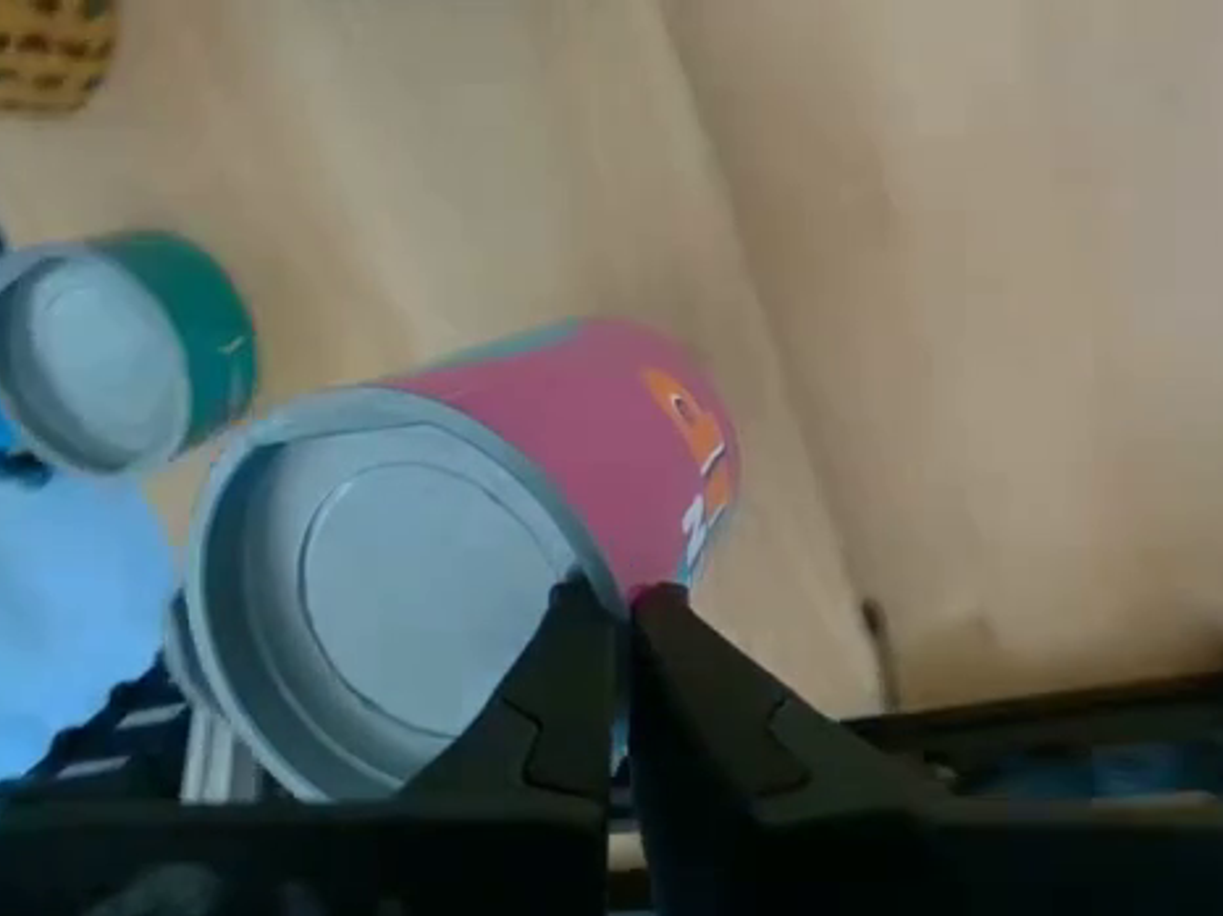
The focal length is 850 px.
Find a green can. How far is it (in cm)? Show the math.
Pixel: (101, 355)
Opposite edges: (100, 239), (135, 470)
Apparent span = sqrt((135 - 100)^2 + (470 - 239)^2) = 234 px
Physical span ≈ 6.2 cm
Distance from the camera = focal length * physical span / apparent span = 850 * 6.2 / 234 = 22.5 cm
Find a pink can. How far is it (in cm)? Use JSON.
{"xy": [547, 473], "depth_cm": 9.6}
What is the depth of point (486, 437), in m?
0.097
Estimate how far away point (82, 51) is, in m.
0.210
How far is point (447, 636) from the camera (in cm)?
11.9
